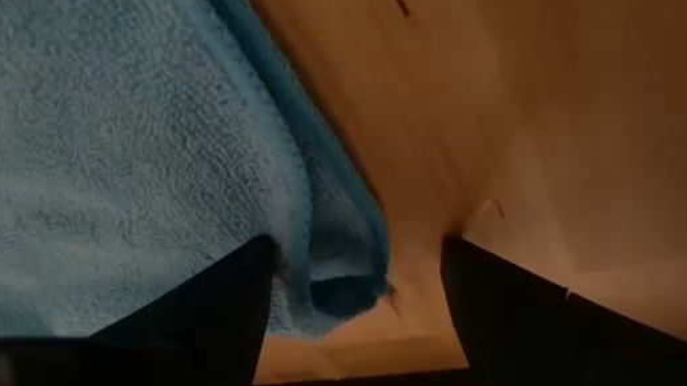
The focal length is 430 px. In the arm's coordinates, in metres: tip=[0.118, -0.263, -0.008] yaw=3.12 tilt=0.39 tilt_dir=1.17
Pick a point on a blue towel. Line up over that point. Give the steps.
Blue towel: at (117, 144)
Where the gripper would land: (366, 262)
Offset right in the image ≈ -0.056 m
Offset up in the image ≈ 0.033 m
Image right, in the arm's axes = (cos(yaw), sin(yaw)) = (cos(3.12), sin(3.12)) = (-1.000, 0.022)
Image up, in the arm's axes = (-sin(yaw), cos(yaw)) = (-0.022, -1.000)
Move = offset right * image right + offset up * image up = -0.056 * (-1.000, 0.022) + 0.033 * (-0.022, -1.000) = (0.055, -0.034) m
Target = tip + move = (0.118, -0.263) + (0.055, -0.034) = (0.173, -0.297) m
Length of the move = sqrt(0.055^2 + (-0.034)^2) = 0.065 m
Lined up before the move (within 0.02 m)? 0.065 >= 0.02, so no
